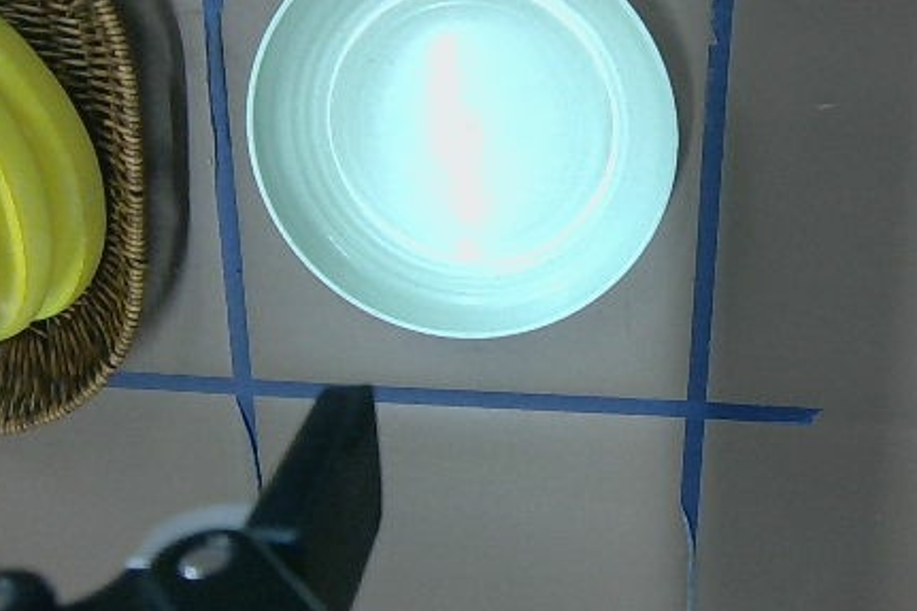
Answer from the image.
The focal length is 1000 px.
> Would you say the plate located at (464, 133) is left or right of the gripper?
left
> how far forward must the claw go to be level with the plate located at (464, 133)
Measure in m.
about 0.314 m
